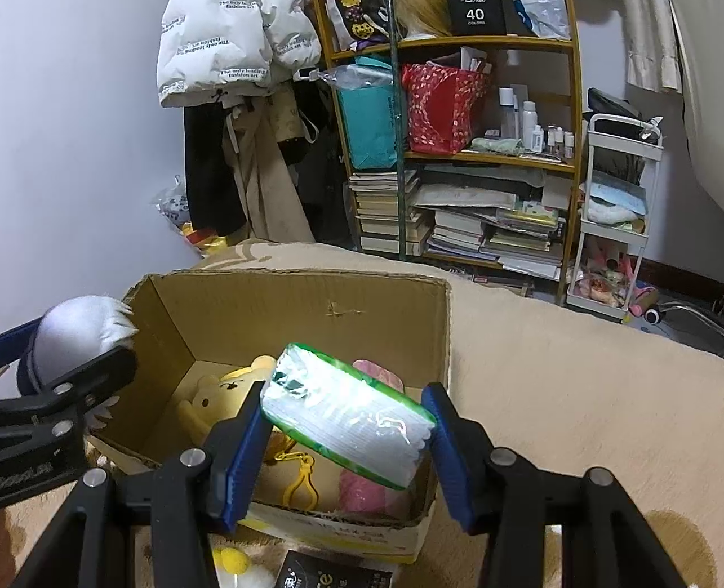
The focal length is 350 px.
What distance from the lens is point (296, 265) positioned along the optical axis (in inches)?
19.39

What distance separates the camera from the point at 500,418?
9.65 inches

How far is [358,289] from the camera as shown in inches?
8.79

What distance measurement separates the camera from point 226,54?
24.87 inches

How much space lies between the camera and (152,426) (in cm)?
25.8

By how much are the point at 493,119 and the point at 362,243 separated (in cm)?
59.2

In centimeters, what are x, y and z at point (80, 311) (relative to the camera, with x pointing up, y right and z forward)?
(-0.8, -14.0, 13.1)

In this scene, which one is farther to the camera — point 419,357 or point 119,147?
point 119,147

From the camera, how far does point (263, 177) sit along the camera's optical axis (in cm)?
105.8

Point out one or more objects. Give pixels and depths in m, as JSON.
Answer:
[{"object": "yellow plush bear", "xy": [218, 400], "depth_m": 0.228}, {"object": "cardboard box", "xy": [292, 298], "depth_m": 0.240}, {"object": "carpet", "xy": [602, 406], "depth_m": 0.230}, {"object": "tissue pack", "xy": [349, 421], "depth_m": 0.096}]

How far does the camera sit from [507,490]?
0.06m

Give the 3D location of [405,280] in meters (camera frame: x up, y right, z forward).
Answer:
(0.008, 0.026, 0.211)

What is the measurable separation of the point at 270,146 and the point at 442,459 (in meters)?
1.09

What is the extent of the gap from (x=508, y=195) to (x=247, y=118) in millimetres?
803

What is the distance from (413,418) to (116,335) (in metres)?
0.14

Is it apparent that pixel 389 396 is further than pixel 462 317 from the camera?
No

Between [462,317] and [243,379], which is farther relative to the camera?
[462,317]

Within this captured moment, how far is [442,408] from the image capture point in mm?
99
